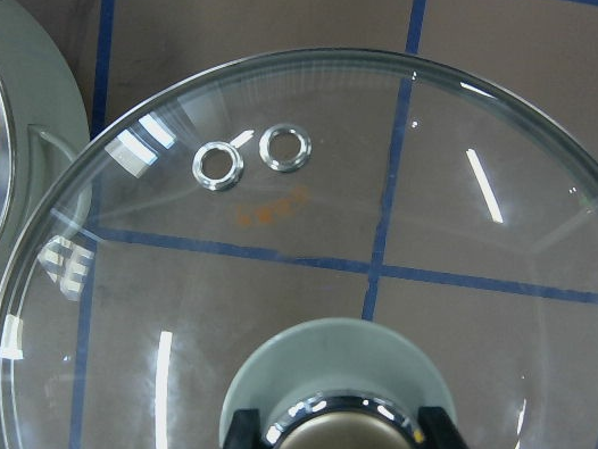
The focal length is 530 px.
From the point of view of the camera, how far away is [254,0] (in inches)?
16.04

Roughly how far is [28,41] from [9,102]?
6.6 cm

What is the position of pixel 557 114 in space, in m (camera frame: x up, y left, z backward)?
(0.090, -0.210, -0.427)

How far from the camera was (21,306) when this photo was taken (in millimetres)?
191

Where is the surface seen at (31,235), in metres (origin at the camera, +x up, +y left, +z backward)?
(-0.004, 0.096, -0.189)

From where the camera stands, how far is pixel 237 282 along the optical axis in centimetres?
36.1

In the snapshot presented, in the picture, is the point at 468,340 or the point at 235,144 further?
the point at 468,340

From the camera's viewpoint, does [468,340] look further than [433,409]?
Yes

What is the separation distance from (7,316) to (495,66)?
38.4 cm

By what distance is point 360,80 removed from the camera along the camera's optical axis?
18.7cm

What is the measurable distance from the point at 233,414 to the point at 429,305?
1.056ft

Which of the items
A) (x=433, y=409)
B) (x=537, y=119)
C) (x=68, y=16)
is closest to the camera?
(x=433, y=409)

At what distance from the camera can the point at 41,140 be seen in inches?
12.06

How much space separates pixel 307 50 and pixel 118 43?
11.16 inches

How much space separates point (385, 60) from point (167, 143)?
84 mm

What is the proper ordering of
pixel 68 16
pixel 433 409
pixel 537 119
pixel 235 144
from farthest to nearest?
1. pixel 68 16
2. pixel 235 144
3. pixel 537 119
4. pixel 433 409

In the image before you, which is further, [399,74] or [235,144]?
[235,144]

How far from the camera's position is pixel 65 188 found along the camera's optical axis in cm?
18.9

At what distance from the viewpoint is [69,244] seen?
7.74 inches

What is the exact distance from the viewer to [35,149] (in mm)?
304

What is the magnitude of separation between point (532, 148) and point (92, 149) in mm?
156

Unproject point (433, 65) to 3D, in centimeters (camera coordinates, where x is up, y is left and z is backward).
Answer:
(5.3, -4.5, -17.7)

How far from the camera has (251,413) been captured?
15.0cm
